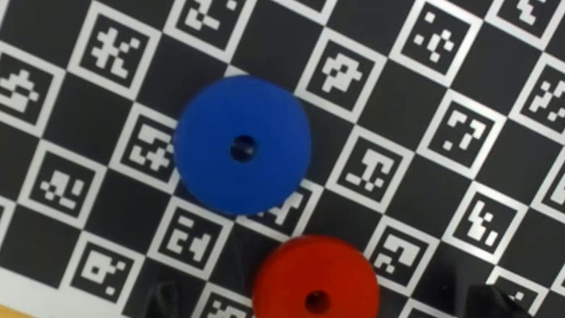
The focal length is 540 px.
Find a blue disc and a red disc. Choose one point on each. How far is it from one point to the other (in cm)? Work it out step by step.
Blue disc: pixel (242, 119), depth ≈ 14.3 cm
Red disc: pixel (309, 276), depth ≈ 15.3 cm
Difference across the image ≈ 4.7 cm
Depth difference = 15.3 - 14.3 = 1.0 cm
Total distance = √(difference across the image² + depth difference²) = √(4.7² + 1.0²) = 4.8 cm
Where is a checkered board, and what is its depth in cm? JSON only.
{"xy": [64, 116], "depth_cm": 15.1}
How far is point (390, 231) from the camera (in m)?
0.16
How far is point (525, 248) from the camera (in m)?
0.17
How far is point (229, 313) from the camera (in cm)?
16.6
